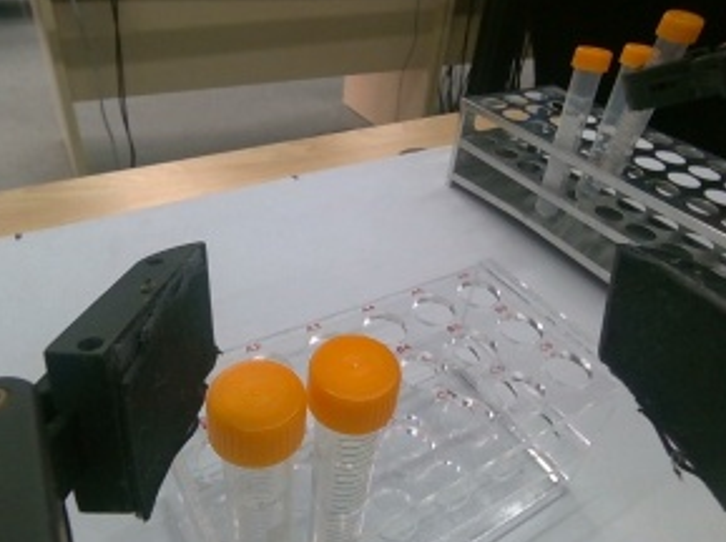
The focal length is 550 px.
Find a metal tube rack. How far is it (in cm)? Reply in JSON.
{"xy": [687, 201], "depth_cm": 30.4}
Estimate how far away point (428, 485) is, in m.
0.158
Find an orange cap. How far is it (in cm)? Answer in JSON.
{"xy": [257, 400], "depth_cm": 11.2}
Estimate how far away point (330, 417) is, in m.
0.118
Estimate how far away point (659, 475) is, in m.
0.245
